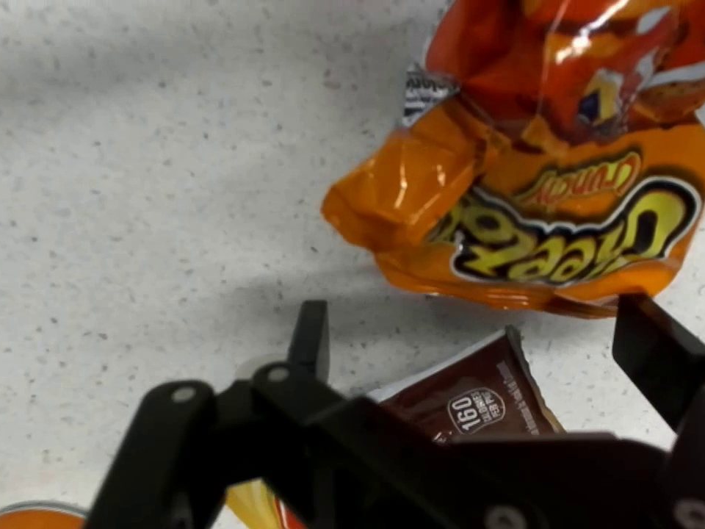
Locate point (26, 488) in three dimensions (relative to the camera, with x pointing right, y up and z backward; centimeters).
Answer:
(-13.2, -9.1, -22.5)

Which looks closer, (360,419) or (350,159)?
(360,419)

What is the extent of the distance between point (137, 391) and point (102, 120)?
0.101 meters

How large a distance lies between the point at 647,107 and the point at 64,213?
0.157 m

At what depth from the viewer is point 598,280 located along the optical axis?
0.139 m

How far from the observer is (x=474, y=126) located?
0.372 feet

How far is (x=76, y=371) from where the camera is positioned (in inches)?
7.62

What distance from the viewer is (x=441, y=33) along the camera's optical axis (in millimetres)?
112

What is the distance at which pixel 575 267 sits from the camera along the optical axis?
0.427 ft

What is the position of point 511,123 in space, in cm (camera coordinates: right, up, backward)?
(3.2, 2.9, -10.7)

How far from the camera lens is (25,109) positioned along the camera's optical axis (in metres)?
0.146

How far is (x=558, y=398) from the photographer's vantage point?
0.213 meters

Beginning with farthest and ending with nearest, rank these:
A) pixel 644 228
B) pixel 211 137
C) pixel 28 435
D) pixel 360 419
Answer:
pixel 28 435
pixel 211 137
pixel 644 228
pixel 360 419

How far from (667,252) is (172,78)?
13.8 cm

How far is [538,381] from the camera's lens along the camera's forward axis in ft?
0.680

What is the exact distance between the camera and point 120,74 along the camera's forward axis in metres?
0.142

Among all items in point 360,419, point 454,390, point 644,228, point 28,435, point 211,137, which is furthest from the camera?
point 28,435

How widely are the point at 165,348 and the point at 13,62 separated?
0.098 m

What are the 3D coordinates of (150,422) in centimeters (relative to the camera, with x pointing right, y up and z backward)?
(-3.6, -2.9, -9.9)

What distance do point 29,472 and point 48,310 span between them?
0.084m

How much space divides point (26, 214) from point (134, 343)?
0.178 ft

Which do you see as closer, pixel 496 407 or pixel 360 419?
pixel 360 419

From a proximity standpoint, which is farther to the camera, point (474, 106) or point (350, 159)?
point (350, 159)
